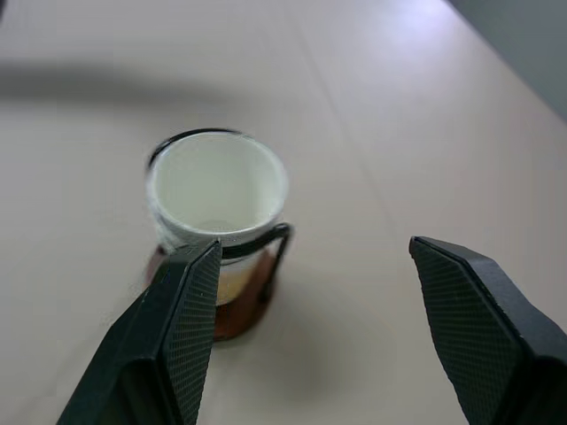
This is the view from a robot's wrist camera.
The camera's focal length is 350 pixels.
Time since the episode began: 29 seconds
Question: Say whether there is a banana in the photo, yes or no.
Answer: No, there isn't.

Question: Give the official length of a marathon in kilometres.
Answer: About 42.195 km

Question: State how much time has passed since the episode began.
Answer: 29 seconds

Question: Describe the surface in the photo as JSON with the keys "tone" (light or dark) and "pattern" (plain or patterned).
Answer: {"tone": "light", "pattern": "plain"}

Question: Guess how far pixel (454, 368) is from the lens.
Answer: 0.08 m

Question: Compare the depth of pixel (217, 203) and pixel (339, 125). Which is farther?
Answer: pixel (339, 125)

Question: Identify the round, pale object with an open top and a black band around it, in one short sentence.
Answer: It is a white cup.

